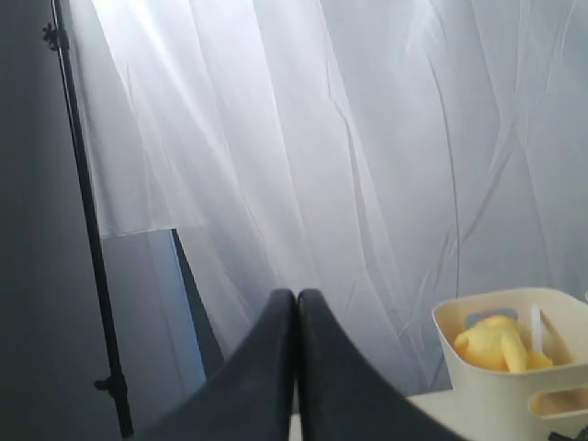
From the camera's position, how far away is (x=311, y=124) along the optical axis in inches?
32.60

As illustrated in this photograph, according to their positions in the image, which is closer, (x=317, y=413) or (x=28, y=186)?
(x=317, y=413)

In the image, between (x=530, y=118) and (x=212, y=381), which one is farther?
(x=530, y=118)

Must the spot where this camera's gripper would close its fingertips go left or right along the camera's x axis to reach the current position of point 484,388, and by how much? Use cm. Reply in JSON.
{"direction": "right", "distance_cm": 19.7}

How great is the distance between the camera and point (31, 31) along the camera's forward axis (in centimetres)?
89.2

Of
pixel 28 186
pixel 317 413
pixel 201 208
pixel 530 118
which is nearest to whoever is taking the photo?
pixel 317 413

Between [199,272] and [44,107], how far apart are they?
0.454m

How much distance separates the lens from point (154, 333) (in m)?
1.041

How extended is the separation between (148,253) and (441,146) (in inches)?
25.96

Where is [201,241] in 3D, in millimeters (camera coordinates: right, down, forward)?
(-183, 82, 906)

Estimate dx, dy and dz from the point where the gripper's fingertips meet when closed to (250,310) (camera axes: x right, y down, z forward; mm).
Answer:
(-90, 195, 814)

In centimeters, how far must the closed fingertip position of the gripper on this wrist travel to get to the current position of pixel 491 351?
52.3

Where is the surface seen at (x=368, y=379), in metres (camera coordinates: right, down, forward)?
(0.013, 0.030, 0.075)

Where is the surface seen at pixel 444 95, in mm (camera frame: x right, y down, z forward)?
(265, -184, 797)

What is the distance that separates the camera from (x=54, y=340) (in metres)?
1.015

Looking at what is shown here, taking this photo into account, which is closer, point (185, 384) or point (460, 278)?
point (460, 278)

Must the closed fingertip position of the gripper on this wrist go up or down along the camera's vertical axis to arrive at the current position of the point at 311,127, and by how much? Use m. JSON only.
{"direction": "up", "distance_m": 0.166}

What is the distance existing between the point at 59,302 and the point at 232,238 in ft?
1.431

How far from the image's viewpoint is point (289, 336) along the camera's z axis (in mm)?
91

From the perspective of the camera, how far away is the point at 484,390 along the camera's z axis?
0.475 m

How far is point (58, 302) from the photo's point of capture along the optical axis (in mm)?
1001

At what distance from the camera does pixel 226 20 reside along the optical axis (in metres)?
0.818

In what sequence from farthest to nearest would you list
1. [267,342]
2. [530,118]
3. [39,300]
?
1. [39,300]
2. [530,118]
3. [267,342]

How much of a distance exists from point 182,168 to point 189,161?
21 mm

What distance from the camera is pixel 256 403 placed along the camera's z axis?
0.221ft

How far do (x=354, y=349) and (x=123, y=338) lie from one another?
1.081 meters

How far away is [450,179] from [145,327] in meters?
0.738
